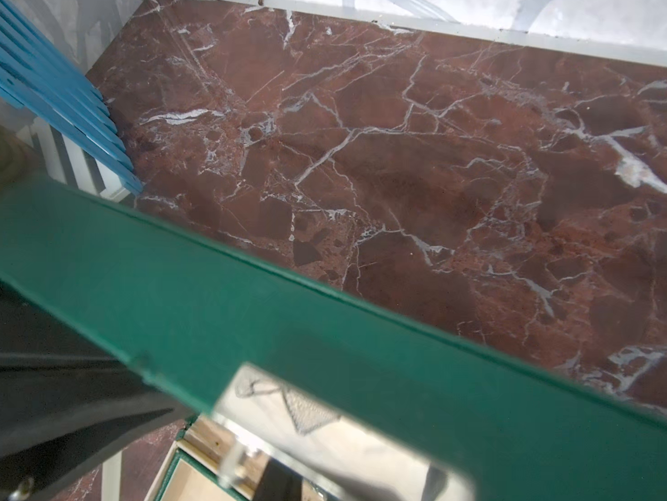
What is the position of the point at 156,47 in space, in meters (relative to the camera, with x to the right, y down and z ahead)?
(-0.262, -0.278, 0.442)

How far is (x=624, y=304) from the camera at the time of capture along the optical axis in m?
0.226

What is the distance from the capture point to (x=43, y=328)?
8.1cm

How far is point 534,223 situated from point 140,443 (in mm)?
370

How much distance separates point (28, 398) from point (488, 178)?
30.8 cm

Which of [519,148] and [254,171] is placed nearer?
[519,148]

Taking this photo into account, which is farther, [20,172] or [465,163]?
[20,172]

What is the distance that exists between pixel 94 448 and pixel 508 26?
0.466 m

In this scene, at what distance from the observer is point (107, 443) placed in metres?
0.095

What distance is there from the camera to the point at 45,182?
0.086 metres

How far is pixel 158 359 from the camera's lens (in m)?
0.049

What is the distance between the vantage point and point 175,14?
463 mm

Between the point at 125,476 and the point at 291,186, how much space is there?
0.280 metres

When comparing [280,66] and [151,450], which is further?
[280,66]

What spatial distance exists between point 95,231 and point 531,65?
0.376 metres

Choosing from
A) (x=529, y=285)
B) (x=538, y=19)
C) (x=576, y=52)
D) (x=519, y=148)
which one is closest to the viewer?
(x=529, y=285)

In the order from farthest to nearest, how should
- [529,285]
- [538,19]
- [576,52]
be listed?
[538,19], [576,52], [529,285]

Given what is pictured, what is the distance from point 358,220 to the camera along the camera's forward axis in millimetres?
285

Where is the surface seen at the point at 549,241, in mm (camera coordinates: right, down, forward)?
(166, -6, 250)

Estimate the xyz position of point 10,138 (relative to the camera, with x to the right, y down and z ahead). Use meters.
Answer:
(-0.390, -0.125, 0.346)

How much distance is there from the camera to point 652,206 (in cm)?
24.6

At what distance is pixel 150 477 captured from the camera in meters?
0.237

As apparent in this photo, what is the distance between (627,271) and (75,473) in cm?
33.1
